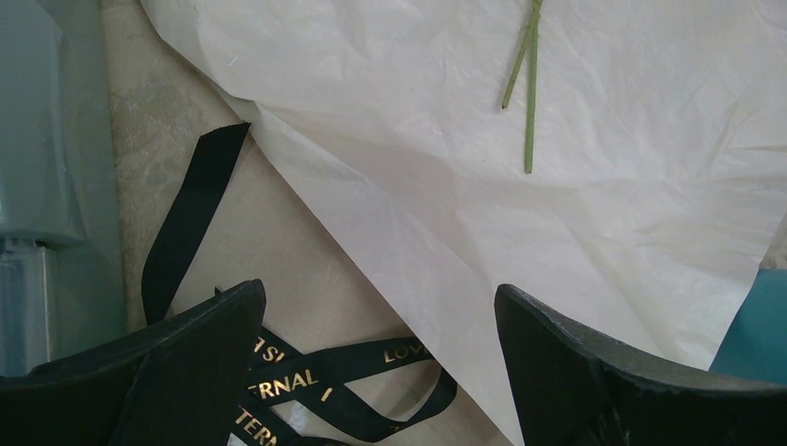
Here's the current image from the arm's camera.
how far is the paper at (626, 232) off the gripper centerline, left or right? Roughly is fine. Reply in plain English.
Laterally, the paper lies away from the gripper tips by 8 inches to the right.
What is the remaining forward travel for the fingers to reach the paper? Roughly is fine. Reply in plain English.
The remaining forward travel before the fingers are even with the paper is 5 inches.
